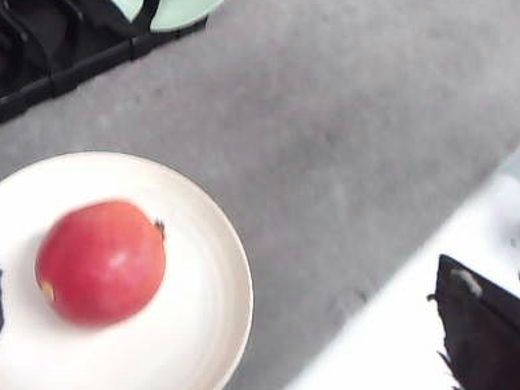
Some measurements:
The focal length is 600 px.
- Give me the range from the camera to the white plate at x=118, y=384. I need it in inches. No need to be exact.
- 15 in
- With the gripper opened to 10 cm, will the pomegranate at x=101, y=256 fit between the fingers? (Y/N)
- Y
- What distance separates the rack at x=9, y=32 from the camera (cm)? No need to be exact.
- 46 cm
